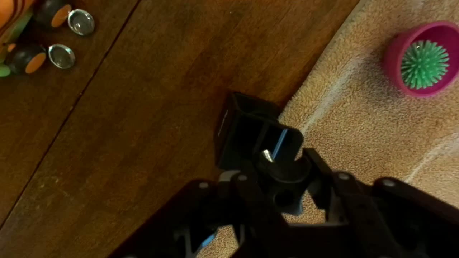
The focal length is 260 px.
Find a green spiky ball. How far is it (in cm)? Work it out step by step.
Position in the image: (424, 60)
Endpoints: (422, 87), (427, 40)
Span in pixels = sqrt((427 - 422)**2 + (87 - 40)**2) = 47 px
Physical span ~ 3.7 cm
Distance from the camera = focal length * physical span / span in pixels = 260 * 3.7 / 47 = 20.5 cm
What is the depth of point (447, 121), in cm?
26.6
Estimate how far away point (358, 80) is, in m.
0.241
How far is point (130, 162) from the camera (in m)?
0.257
